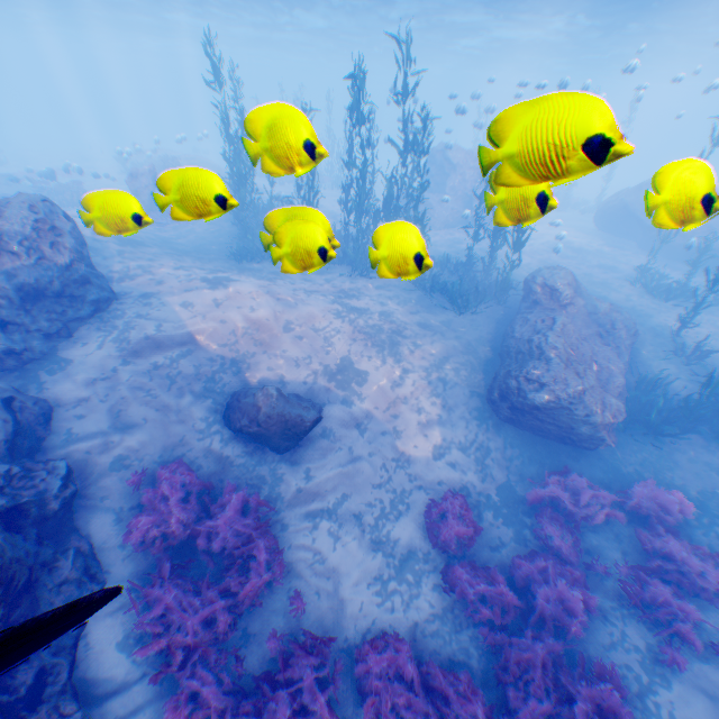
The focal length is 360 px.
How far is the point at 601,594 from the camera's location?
300 inches

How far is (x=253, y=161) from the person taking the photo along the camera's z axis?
114 inches

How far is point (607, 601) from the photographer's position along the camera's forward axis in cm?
750

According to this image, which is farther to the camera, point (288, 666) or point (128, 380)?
point (128, 380)

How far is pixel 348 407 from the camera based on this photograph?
9.99 m

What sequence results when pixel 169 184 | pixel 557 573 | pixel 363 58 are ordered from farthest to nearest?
1. pixel 363 58
2. pixel 557 573
3. pixel 169 184

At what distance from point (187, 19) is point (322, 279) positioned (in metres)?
40.0

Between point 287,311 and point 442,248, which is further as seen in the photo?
point 442,248

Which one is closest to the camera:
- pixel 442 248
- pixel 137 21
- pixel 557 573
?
pixel 557 573

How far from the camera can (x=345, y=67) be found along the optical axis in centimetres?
6400

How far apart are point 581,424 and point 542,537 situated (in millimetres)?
3195

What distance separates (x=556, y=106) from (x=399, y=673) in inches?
313

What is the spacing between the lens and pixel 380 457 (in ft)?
30.4

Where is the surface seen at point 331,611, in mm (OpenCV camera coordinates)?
(-528, 4842, 6902)

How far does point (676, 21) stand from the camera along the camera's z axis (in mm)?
25578

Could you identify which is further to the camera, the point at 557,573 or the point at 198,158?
the point at 198,158

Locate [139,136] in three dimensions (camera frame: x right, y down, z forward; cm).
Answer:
(-4212, -4276, 6894)

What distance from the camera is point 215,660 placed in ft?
20.0

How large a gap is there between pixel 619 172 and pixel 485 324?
3053 inches

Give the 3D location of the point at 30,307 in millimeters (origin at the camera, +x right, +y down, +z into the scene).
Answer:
(-8127, -1292, 8891)

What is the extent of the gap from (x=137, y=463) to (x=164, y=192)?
7.56 meters

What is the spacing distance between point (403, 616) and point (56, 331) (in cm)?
1052

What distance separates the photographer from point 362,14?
29359 mm
